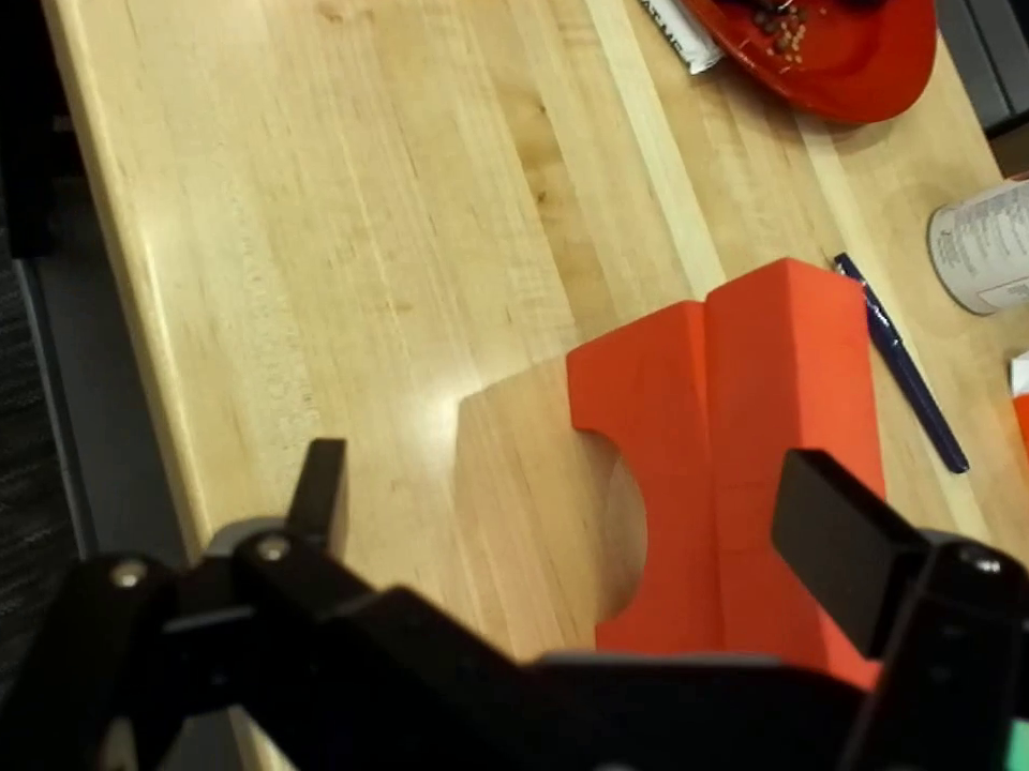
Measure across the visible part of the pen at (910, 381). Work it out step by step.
Physical size: about 14.0 cm
Edge pixels: (838, 254), (962, 473)
Apparent size = sqrt((962 - 838)^2 + (473 - 254)^2) = 252 px
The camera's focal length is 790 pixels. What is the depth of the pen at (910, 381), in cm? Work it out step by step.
Distance from the camera = focal length * physical size / apparent size = 790 * 14.0 / 252 = 43.9 cm
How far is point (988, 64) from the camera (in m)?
2.498
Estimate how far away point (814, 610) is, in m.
0.228
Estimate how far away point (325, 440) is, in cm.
14.9
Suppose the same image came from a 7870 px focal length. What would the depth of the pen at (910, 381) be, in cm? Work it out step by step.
Distance from the camera = focal length * physical size / apparent size = 7870 * 14.0 / 252 = 437.2 cm
